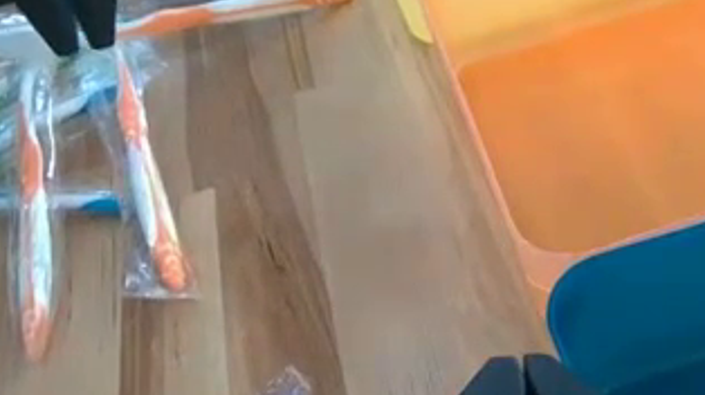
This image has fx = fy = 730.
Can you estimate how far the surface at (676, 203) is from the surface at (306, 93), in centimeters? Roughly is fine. Roughly 19 centimeters in a straight line.
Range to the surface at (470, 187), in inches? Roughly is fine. Depth: 12 inches.
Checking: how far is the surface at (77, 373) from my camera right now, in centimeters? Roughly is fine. It's roughly 30 centimeters from the lens.
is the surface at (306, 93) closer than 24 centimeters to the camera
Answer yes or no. No
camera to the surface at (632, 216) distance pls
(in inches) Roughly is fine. I'd estimate 11 inches.
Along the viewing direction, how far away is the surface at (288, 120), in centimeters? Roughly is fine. About 37 centimeters.
